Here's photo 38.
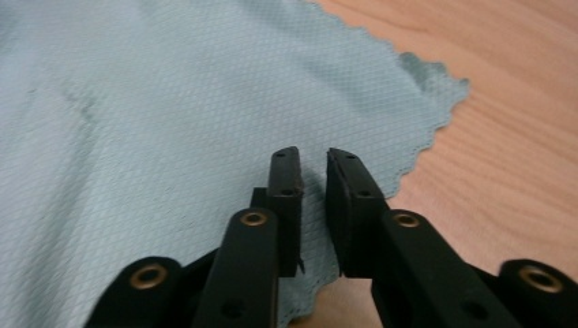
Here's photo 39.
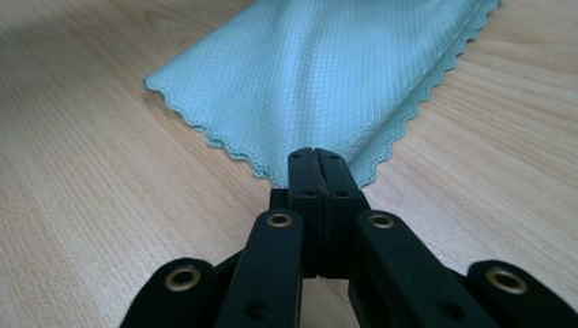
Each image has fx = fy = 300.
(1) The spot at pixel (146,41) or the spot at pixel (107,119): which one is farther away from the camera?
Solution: The spot at pixel (146,41).
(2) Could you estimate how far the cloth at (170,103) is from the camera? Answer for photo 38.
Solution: 12.5 cm.
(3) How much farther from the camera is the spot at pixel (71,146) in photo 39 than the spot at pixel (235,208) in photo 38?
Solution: 4.4 cm.
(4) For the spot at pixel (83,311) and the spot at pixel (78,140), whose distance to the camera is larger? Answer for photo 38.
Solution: The spot at pixel (78,140).
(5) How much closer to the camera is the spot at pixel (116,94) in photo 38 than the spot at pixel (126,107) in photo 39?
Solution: 2.7 cm.
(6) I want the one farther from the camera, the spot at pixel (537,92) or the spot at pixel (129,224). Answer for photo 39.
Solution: The spot at pixel (537,92).
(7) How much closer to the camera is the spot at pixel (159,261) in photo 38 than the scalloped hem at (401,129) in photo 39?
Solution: 7.0 cm.
